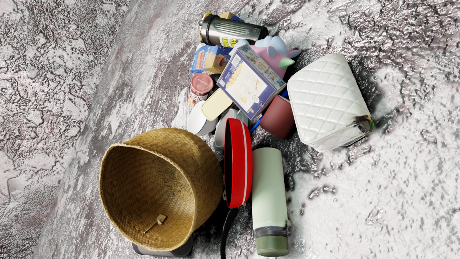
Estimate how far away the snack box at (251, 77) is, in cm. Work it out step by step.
Edge pixels: (229, 59), (271, 101)
True span across the view ~ 15.1 cm
Apparent span = sqrt((271 - 229)**2 + (101 - 59)**2) = 59 px
Focal length ~ 330 px
Depth = focal length * true span / apparent span = 330 * 15.1 / 59 = 84.5 cm
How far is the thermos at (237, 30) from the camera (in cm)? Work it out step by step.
Edge pixels: (198, 21), (264, 38)
True span across the view ~ 20.7 cm
Apparent span = sqrt((264 - 198)**2 + (38 - 21)**2) = 68 px
Depth = focal length * true span / apparent span = 330 * 20.7 / 68 = 100.5 cm
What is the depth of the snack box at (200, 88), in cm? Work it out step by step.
Edge pixels: (198, 73), (193, 107)
True span across the view ~ 11.4 cm
Apparent span = sqrt((198 - 193)**2 + (107 - 73)**2) = 34 px
Depth = focal length * true span / apparent span = 330 * 11.4 / 34 = 110.6 cm
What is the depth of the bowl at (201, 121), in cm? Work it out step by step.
Edge pixels: (194, 105), (213, 130)
True span across the view ~ 10.1 cm
Apparent span = sqrt((213 - 194)**2 + (130 - 105)**2) = 31 px
Depth = focal length * true span / apparent span = 330 * 10.1 / 31 = 107.5 cm
